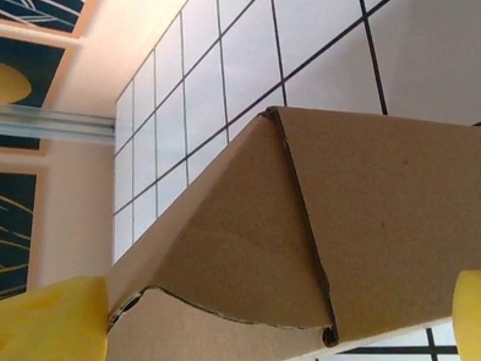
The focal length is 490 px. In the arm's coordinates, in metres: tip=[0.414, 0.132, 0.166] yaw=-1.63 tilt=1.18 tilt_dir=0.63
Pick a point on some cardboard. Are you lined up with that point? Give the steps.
Cardboard: pixel (327, 234)
Where the gripper would land, going straight down: (282, 301)
Gap right in the image: about 0.000 m
Gap up in the image: about 0.013 m
Image right, in the arm's axes = (cos(yaw), sin(yaw)) = (cos(-1.63), sin(-1.63)) = (-0.059, -0.998)
Image up, in the arm's axes = (-sin(yaw), cos(yaw)) = (0.998, -0.059)
Move = gap right * image right + gap up * image up = 0.000 * (-0.059, -0.998) + 0.013 * (0.998, -0.059) = (0.013, -0.001) m
Goal = tip + move = (0.414, 0.132) + (0.013, -0.001) = (0.427, 0.131) m
Distance to move = sqrt(0.013^2 + (-0.001)^2) = 0.013 m
Lined up (within 0.02 m)? 0.013 < 0.02, so yes
